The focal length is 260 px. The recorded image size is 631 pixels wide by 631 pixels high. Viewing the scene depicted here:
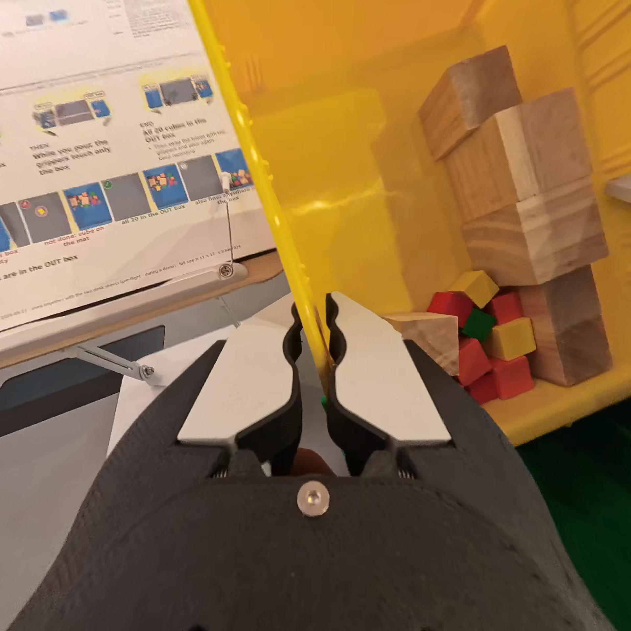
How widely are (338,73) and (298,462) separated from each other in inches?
11.82

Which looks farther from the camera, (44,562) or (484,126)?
(44,562)

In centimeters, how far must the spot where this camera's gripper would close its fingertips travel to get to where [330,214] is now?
7.5

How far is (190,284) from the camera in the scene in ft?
0.706

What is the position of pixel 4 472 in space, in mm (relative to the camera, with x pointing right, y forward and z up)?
(-369, 313, -186)

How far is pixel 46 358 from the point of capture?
0.449m

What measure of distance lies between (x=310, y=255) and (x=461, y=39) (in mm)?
182

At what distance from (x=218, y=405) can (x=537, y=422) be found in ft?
0.632

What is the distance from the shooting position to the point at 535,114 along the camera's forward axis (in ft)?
0.481

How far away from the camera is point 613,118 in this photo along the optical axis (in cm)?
14.9

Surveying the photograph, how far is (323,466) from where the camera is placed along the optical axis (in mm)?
245

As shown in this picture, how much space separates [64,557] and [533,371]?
9.71 inches

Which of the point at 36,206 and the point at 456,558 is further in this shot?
the point at 36,206

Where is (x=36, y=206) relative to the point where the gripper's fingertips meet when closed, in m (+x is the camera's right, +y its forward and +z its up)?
(-0.232, 0.077, 0.080)

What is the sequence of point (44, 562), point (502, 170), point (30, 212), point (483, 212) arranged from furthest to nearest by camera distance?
point (44, 562) > point (30, 212) > point (483, 212) > point (502, 170)

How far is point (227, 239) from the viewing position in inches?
9.37

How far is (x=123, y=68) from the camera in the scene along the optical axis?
0.236 meters

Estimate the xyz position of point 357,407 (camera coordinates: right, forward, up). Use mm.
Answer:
(11, 70, -24)

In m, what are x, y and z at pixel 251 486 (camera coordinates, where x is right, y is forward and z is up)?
(-0.012, 0.051, -0.033)

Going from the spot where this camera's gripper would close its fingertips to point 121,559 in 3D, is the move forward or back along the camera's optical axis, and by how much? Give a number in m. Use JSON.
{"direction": "back", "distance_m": 0.101}

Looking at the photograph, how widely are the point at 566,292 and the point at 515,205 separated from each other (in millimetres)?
66

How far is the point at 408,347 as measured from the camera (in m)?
0.090

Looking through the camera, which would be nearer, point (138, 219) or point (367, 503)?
point (367, 503)

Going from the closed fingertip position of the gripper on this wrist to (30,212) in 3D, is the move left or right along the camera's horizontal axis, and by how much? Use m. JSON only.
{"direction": "left", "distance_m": 0.236}

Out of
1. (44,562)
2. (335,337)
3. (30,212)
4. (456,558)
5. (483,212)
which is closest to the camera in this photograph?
(456,558)

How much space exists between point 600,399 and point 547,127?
6.57 inches

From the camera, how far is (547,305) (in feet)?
0.548
